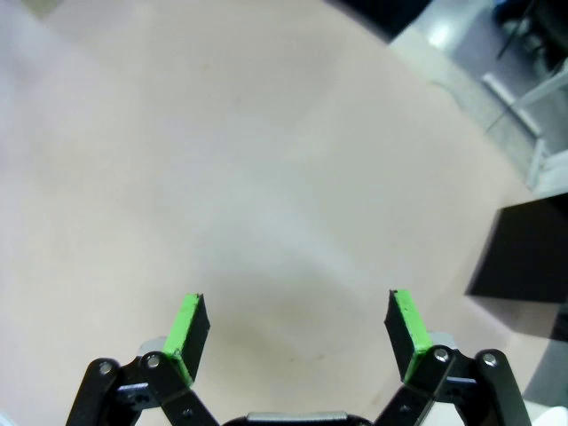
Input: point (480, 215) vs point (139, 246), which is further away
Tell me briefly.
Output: The farther one is point (480, 215).
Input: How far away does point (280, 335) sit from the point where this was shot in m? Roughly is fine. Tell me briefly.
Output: Roughly 0.27 metres from the viewpoint.
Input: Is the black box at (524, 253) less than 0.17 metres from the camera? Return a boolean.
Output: false
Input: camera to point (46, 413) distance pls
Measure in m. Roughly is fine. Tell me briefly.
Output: Roughly 0.23 metres from the viewpoint.
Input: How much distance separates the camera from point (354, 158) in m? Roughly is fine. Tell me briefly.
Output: Roughly 0.30 metres from the viewpoint.
